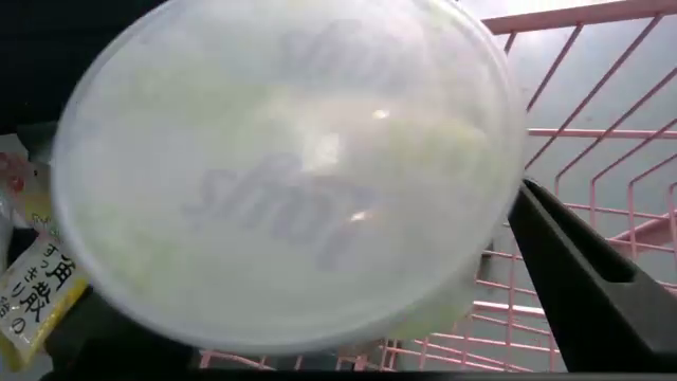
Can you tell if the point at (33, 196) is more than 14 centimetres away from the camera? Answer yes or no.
yes
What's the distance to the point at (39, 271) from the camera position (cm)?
40.9 centimetres
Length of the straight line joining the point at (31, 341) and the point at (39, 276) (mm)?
72 millimetres
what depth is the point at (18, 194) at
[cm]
26.8 centimetres
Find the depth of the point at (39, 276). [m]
0.406 metres
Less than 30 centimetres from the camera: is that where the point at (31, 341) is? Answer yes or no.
no
